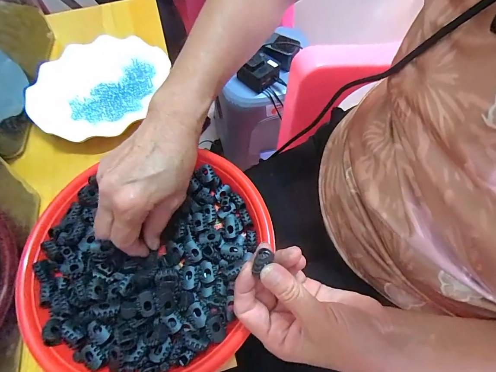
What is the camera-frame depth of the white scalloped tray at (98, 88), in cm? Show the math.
Opposite edges: (27, 87), (158, 87)
Physical size across the view ~ 18.3 cm
Size in pixels = 158 - 27 = 131 px
Focal length ~ 290 px
Distance from the camera = focal length * physical size / size in pixels = 290 * 18.3 / 131 = 40.5 cm
